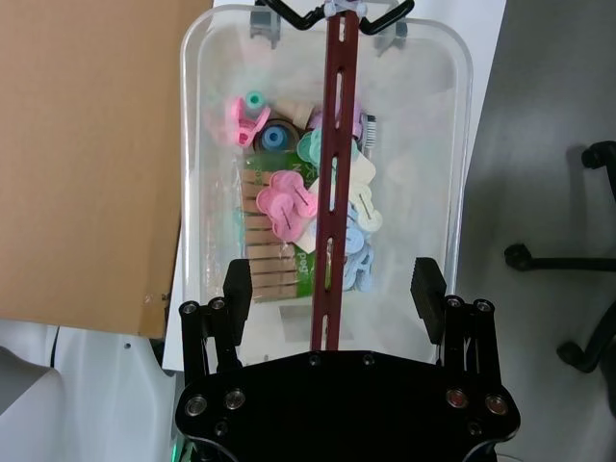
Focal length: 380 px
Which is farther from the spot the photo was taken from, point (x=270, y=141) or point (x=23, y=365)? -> point (x=23, y=365)
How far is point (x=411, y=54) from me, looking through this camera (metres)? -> ~0.27 m
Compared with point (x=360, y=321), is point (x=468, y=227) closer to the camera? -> nope
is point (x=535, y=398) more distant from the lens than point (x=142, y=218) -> yep
